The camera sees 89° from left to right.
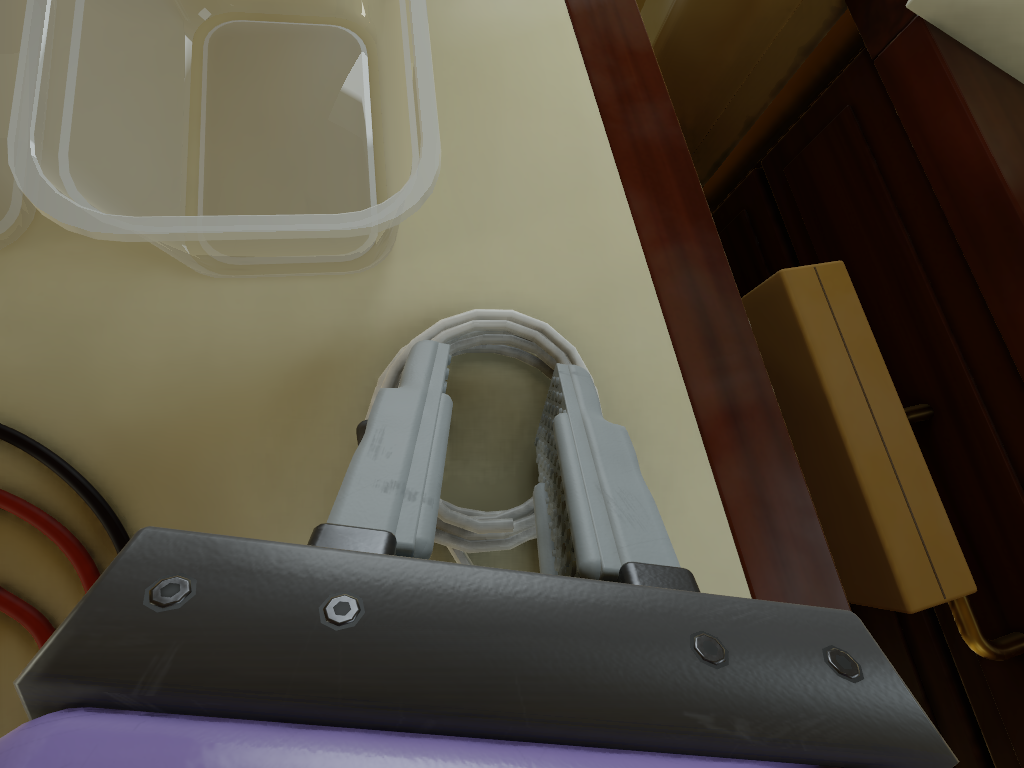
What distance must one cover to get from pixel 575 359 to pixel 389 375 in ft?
0.183

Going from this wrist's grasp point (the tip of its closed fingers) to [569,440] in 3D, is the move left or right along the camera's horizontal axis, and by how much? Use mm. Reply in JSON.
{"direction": "right", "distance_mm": 18}

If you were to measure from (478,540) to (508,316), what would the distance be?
6.6 centimetres

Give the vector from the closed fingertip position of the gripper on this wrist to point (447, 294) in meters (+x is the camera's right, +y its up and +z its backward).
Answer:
(-0.016, 0.033, -0.018)

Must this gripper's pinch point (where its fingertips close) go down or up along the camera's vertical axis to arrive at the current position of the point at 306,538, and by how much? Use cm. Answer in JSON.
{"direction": "down", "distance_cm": 4.0}

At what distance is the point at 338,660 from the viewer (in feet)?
0.171

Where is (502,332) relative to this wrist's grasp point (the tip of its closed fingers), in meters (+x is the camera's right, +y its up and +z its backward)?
(0.002, 0.019, -0.007)

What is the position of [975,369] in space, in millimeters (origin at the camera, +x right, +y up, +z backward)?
(234, 7, -261)

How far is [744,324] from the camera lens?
187mm

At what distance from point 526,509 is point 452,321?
59 mm

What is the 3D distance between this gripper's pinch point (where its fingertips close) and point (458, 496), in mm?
33

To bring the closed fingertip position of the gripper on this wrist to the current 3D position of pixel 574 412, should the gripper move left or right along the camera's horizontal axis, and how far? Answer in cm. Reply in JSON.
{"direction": "right", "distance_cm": 2.0}

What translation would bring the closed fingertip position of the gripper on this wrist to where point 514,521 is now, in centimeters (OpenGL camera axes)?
(0.6, -3.5, 0.8)

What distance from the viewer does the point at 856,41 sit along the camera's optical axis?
0.415m

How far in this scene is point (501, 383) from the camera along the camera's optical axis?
0.167 metres

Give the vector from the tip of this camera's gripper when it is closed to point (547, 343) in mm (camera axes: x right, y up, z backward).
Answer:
(16, 16, -6)

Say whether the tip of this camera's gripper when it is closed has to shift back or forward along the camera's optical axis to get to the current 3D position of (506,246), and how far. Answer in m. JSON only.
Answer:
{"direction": "forward", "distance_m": 0.027}

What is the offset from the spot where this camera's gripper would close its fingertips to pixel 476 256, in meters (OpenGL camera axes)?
(-0.007, 0.047, -0.024)

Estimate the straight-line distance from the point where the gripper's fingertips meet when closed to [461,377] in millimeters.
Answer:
17

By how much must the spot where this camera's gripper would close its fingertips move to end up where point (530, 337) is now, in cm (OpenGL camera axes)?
(1.1, 1.7, -0.7)
